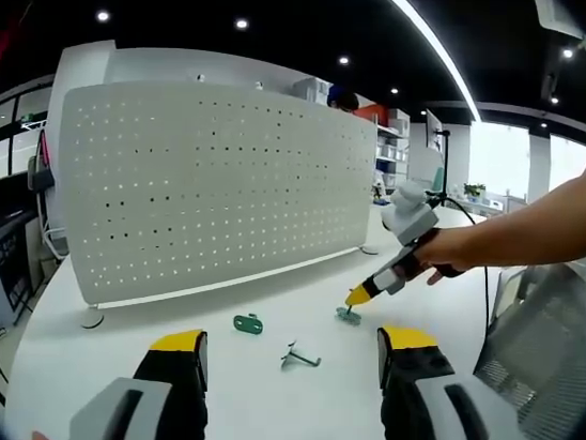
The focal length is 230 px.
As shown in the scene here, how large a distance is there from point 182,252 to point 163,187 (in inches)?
4.49

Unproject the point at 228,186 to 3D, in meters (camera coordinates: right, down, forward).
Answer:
(-0.112, -0.058, 0.377)

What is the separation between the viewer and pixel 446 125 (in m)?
4.396

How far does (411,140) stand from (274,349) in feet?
19.136

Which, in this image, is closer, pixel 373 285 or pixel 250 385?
pixel 250 385

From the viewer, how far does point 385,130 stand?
3.713 m

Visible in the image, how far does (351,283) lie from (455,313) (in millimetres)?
230

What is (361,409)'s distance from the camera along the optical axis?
167 millimetres

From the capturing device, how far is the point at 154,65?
1876 mm

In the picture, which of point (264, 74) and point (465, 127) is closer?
point (264, 74)

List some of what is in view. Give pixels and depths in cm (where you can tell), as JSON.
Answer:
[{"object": "white table", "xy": [262, 413], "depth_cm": 16.4}, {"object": "tall white pegboard", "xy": [209, 190], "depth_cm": 35.8}, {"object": "green mounting plate", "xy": [249, 324], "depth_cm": 29.0}, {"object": "small metal hook", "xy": [301, 358], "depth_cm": 24.2}, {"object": "grey mesh chair", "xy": [552, 349]}]

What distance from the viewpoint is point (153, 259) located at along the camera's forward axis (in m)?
0.322

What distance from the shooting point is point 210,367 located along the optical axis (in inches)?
8.57

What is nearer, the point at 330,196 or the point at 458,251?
the point at 458,251

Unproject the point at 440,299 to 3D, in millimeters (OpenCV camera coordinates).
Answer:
(301, 159, 370)

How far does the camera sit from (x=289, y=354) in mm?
253

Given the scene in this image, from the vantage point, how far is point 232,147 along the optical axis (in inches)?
14.37

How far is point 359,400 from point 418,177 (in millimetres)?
5461
